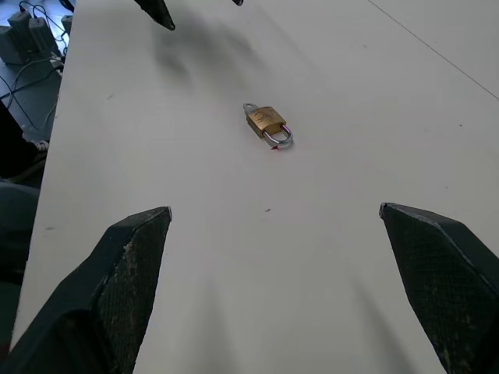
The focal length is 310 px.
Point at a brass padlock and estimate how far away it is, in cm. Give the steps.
Pixel: (266, 121)
Endpoints: (257, 134), (278, 113)
Size in the image = √((278 − 257)² + (134 − 113)²) = 30 px
True size ≈ 2.4 cm
Distance = focal length × true size / size in the image = 310 × 2.4 / 30 = 24.8 cm
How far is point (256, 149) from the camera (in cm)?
23.1
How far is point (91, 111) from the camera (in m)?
0.26
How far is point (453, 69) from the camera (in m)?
0.30
